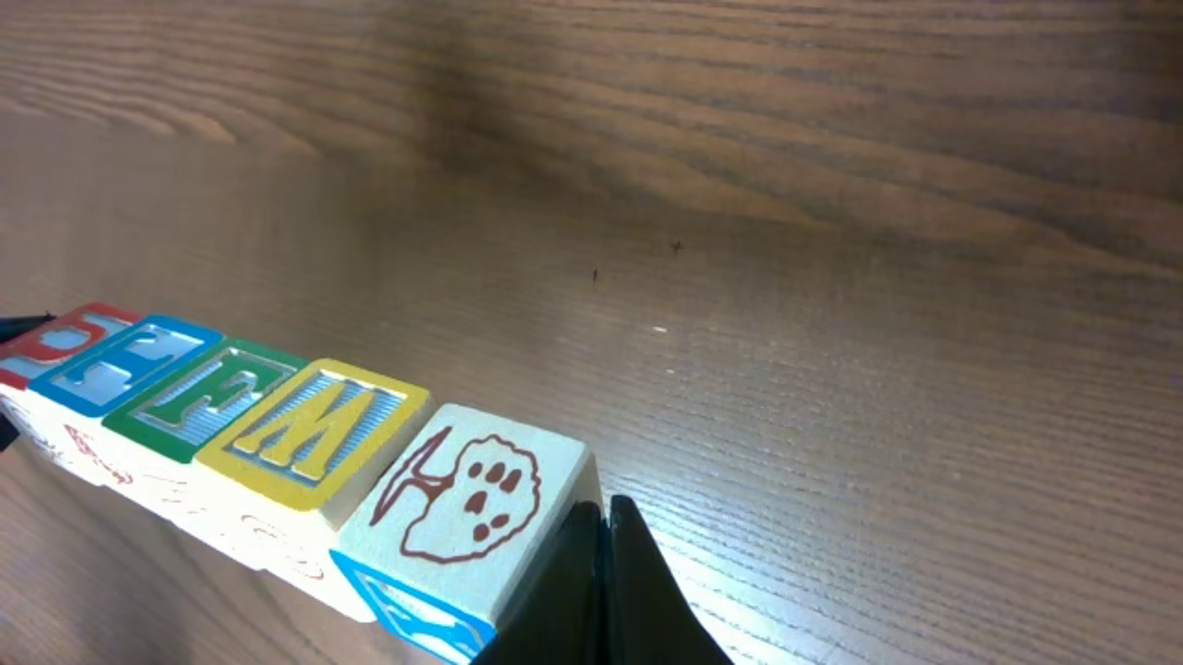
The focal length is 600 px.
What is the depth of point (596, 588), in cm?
7.0
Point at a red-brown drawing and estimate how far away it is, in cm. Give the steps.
Location: (483, 499)
Edges: (409, 557), (510, 442)
Apparent size = √((510 - 409)² + (557 - 442)²) = 153 px
Real size ≈ 2.3 cm
Distance = focal length · real size / apparent size = 600 · 2.3 / 153 = 9.0 cm
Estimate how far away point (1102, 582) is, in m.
0.185
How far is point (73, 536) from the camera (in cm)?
39.2
